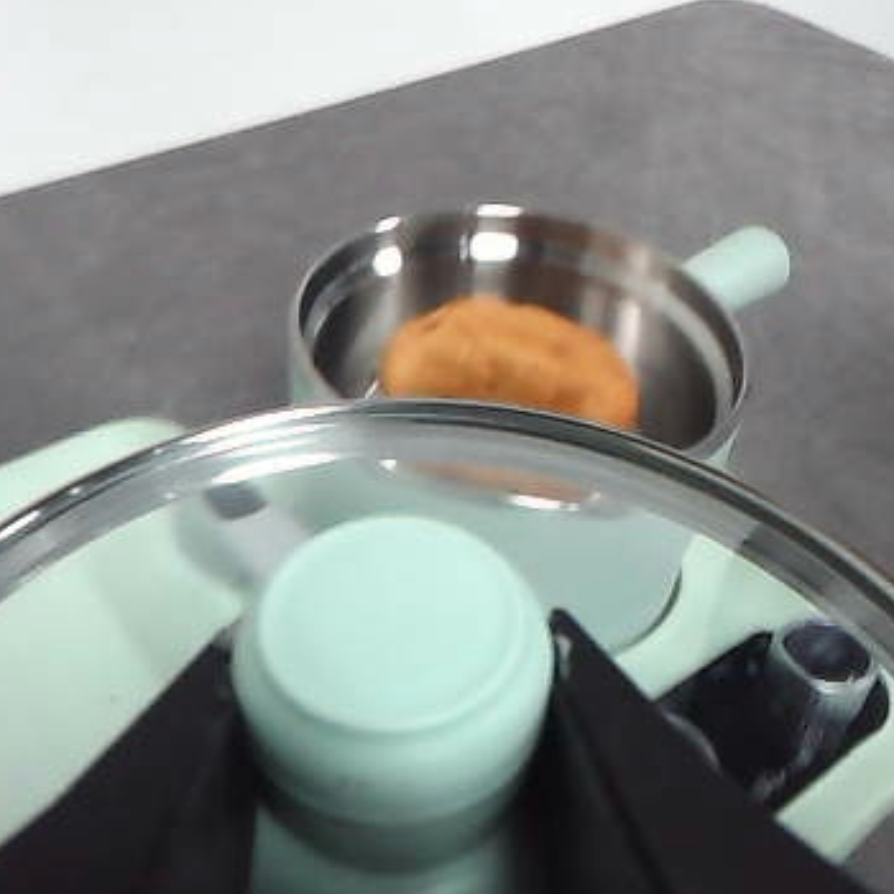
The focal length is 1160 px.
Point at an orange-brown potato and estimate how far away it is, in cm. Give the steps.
Pixel: (491, 351)
Edges: (392, 339), (632, 373)
Apparent size = sqrt((632 - 392)^2 + (373 - 339)^2) = 242 px
Actual size: about 8.5 cm
Depth = focal length * actual size / apparent size = 1160 * 8.5 / 242 = 40.7 cm
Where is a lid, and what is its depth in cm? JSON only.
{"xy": [379, 555], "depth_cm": 11.4}
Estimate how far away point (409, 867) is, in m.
0.10
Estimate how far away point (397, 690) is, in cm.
10.1
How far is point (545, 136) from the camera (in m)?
0.81
